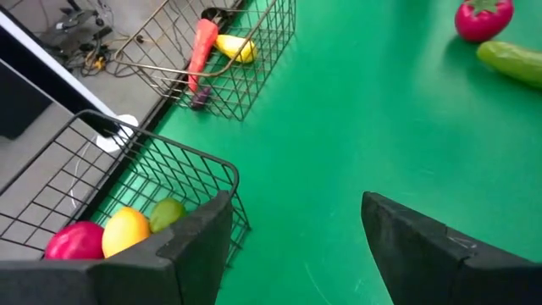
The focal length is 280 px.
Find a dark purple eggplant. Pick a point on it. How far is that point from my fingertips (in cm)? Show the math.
Where the fingertips would meet: pixel (298, 203), depth ≈ 11.0 cm
Dark purple eggplant: pixel (200, 97), depth ≈ 49.0 cm
Forward = object depth − fingertip depth = 49.0 − 11.0 = 38.0 cm
Right of the fingertips ≈ -14.1 cm
Down from the fingertips ≈ -12.1 cm
Total distance = √(forward² + right² + down²) = √(38.0² + (-14.1)² + (-12.1)²) = 42.3 cm
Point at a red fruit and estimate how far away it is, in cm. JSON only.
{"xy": [484, 15], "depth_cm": 37.5}
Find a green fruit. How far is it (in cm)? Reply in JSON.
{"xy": [168, 211], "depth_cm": 34.8}
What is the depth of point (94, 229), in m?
0.356
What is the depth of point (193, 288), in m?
0.068
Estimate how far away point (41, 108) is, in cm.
218.7
